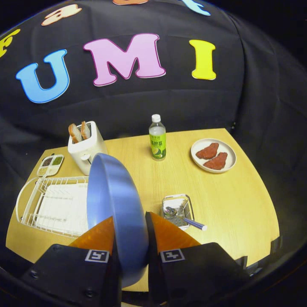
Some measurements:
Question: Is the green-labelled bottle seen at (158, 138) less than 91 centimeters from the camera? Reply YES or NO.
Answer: YES

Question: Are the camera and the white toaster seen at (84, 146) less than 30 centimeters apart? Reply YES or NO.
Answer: NO

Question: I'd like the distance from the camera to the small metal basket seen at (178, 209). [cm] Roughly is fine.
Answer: Its depth is about 38 centimeters.

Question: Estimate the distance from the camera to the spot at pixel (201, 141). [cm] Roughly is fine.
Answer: About 61 centimeters.

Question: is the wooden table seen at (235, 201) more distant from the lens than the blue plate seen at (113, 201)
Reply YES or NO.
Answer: YES

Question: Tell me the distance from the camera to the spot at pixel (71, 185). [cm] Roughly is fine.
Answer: I'd say 48 centimeters.

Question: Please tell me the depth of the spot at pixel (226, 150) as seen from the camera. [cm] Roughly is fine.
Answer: Looks like 56 centimeters.

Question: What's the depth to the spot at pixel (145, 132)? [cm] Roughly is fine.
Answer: It's roughly 80 centimeters from the lens.

